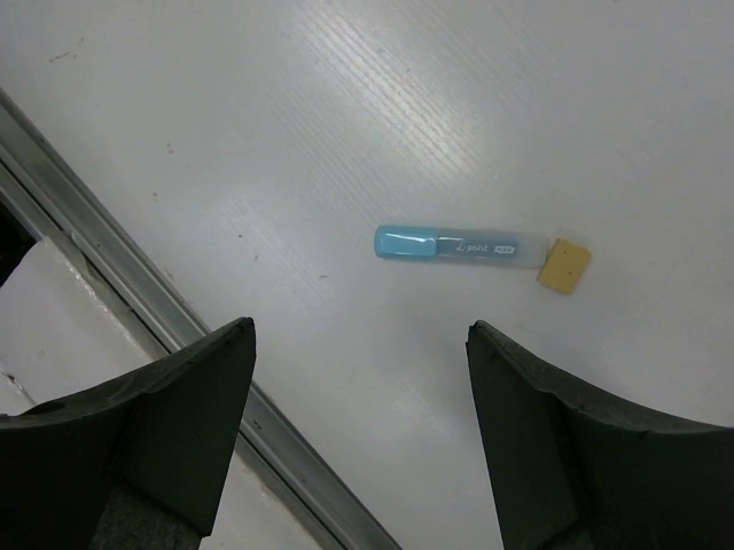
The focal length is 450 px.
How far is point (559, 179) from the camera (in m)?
0.299
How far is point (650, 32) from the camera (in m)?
0.274
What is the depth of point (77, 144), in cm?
38.4
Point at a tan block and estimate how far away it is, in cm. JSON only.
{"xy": [564, 267], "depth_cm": 29.6}
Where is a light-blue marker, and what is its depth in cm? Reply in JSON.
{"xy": [460, 243], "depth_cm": 30.9}
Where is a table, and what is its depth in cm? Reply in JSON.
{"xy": [344, 103], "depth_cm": 32.5}
